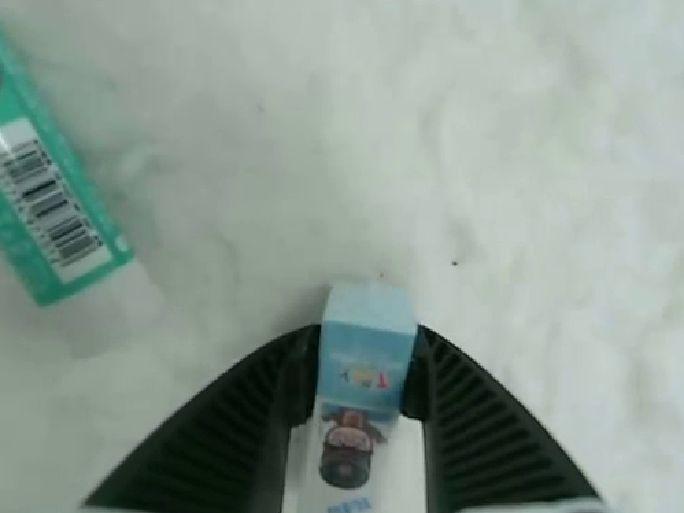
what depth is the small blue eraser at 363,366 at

Approximately 0.118m

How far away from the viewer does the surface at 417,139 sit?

Approximately 0.120m

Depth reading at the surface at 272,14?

Approximately 0.114m

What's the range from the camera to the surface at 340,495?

Approximately 0.120m

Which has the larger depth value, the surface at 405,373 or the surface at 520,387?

The surface at 520,387

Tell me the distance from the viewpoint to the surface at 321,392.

Approximately 0.120m

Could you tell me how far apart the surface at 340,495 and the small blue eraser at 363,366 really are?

Approximately 0.025m

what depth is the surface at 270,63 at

Approximately 0.117m

